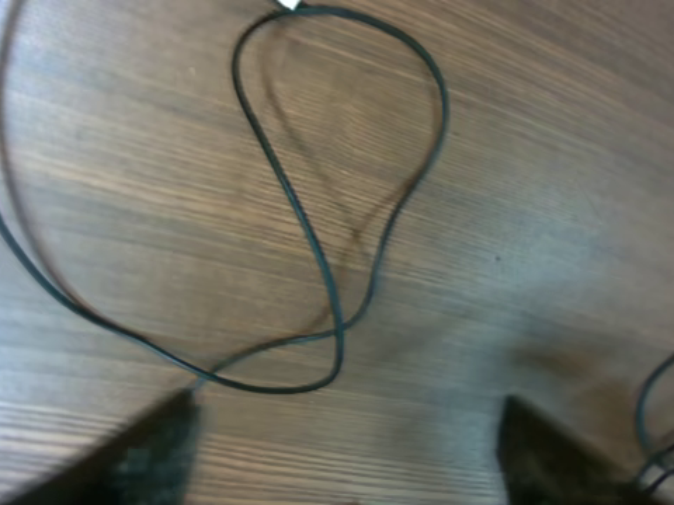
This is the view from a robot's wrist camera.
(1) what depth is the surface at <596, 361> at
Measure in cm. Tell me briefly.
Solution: Estimated at 32.1 cm.
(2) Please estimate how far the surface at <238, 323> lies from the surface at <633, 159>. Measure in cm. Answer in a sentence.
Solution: That's roughly 26.4 cm.
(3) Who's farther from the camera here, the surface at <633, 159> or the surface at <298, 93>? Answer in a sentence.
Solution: The surface at <633, 159> is deeper.
